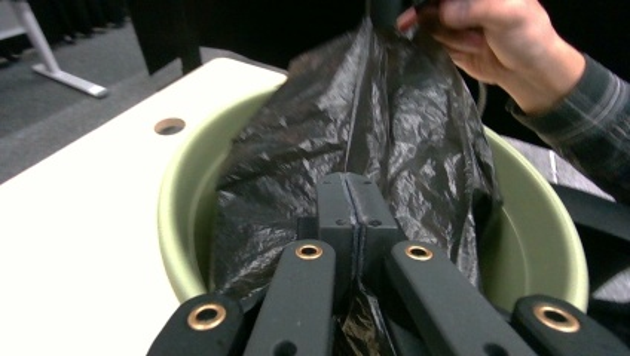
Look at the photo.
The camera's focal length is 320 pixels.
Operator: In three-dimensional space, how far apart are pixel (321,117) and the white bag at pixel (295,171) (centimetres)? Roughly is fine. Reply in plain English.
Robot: I'd need a view that shows the white bag, and this one doesn't.
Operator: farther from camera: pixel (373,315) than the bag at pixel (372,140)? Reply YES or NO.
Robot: NO
